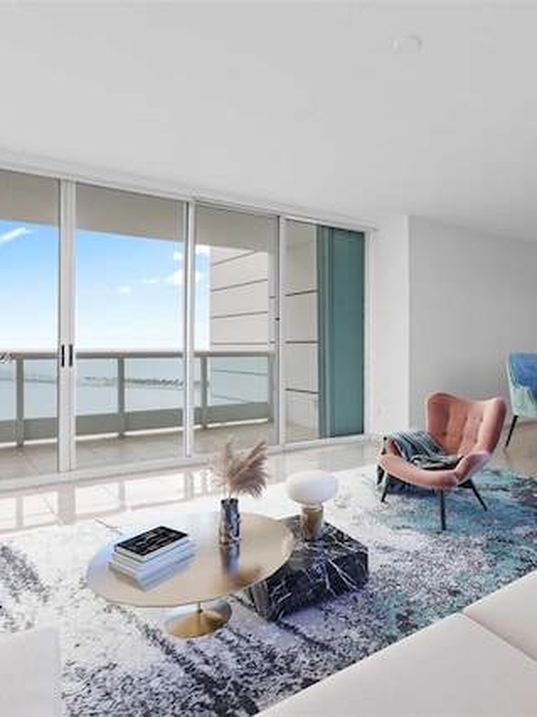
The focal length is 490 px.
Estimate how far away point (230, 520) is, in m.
2.059
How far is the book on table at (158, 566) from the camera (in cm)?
180.4
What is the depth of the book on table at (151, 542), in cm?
189.5
